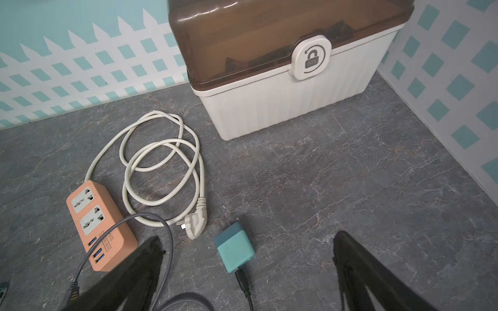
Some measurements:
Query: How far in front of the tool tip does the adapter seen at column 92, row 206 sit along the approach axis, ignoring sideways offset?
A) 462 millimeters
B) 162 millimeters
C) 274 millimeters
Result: B)
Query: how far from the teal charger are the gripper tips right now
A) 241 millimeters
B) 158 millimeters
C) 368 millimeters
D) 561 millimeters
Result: B)
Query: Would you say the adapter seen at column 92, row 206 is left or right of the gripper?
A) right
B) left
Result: B)
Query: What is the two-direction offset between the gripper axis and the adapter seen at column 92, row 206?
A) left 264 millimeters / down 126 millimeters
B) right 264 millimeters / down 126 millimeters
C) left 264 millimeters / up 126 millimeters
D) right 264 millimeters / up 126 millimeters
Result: A)
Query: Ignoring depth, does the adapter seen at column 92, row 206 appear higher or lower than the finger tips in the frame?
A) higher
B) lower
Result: A)
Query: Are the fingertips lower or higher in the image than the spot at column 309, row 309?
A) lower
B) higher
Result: B)
